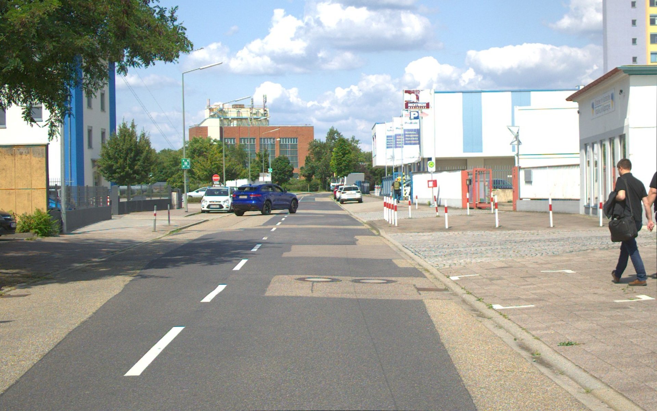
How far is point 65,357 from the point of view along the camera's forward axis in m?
10.8

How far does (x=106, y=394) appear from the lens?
28.6ft

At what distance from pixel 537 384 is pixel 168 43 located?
14089 millimetres

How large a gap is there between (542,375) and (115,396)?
3.63 m

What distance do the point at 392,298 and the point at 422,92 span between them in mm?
54610

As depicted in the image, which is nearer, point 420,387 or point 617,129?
point 420,387

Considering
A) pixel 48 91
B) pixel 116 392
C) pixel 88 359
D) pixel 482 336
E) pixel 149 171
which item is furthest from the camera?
pixel 149 171

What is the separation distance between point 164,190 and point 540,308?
57.6 metres

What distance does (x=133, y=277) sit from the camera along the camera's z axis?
21477mm

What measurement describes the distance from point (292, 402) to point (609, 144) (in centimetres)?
3358

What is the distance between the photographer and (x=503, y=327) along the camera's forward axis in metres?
13.4

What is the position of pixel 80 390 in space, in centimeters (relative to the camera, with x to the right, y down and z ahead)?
(-186, 142, 889)

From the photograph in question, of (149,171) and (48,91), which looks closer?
(48,91)

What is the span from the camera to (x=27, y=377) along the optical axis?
31.2 feet

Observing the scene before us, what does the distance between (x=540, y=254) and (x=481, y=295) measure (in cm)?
864

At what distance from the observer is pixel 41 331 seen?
1292cm

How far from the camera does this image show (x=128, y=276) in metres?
21.4

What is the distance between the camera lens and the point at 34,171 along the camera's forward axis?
36500 mm

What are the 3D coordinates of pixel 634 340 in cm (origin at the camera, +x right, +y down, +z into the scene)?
(303, 136, 1155)

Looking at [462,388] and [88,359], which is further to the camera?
[88,359]

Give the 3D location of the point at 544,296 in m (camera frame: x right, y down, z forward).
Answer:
(3.07, 1.33, 16.46)

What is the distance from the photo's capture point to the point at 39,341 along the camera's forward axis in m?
11.9

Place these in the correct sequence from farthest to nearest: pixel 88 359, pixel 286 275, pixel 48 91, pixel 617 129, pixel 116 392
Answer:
pixel 617 129, pixel 48 91, pixel 286 275, pixel 88 359, pixel 116 392
